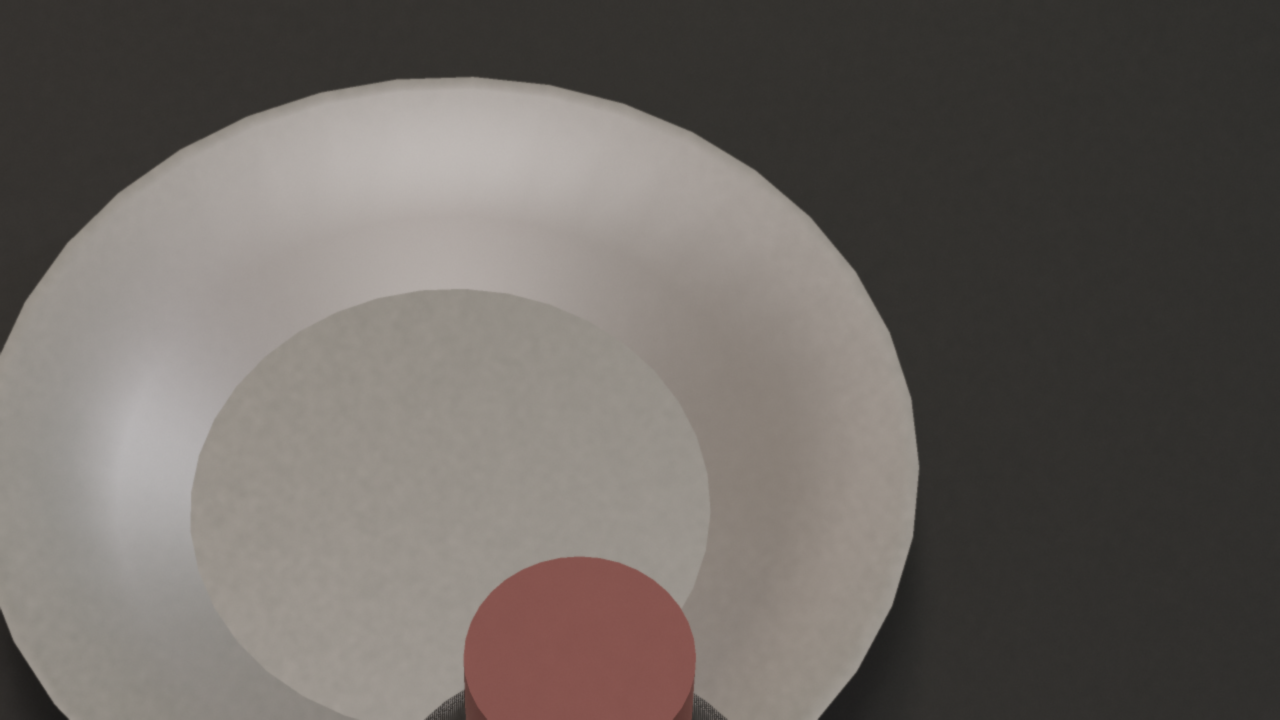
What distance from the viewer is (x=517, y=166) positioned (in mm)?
743

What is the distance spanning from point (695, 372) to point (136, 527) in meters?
0.108

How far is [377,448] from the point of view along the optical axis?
2.364 ft

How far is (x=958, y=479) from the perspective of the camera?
0.724 metres

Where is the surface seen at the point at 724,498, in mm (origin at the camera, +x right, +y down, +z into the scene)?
(15, 25, 715)

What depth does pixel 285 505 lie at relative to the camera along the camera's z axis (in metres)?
0.713

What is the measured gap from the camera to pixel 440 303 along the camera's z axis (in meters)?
0.739

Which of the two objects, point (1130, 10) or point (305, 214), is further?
point (1130, 10)

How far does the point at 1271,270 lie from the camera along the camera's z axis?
0.752 m

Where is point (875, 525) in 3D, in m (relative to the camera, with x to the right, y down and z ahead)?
(0.042, 0.029, 0.695)

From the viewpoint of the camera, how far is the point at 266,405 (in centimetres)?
72.5

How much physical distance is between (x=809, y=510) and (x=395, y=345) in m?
0.087

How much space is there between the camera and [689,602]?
0.703 m

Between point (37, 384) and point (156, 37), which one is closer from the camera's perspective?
point (37, 384)

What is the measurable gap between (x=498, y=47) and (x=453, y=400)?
87 millimetres

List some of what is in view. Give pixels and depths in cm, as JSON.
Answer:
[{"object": "plate", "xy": [442, 411], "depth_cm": 72.5}]

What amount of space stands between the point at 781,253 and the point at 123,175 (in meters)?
0.131
